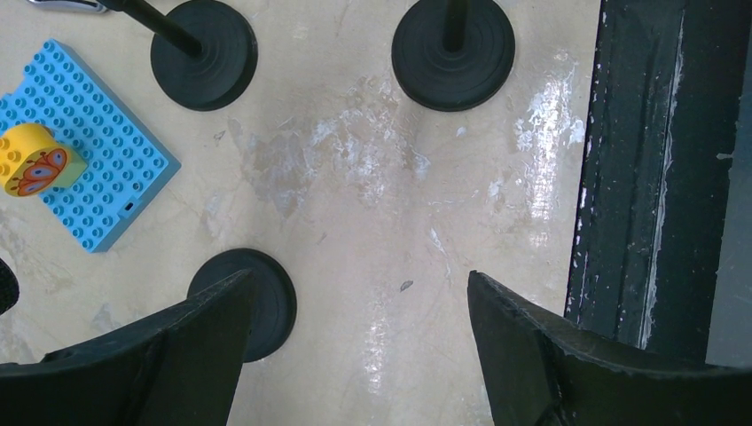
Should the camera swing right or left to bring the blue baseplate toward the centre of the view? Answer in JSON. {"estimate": "left"}
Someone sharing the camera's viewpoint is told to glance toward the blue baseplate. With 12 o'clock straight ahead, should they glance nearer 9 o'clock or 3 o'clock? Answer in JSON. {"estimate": "9 o'clock"}
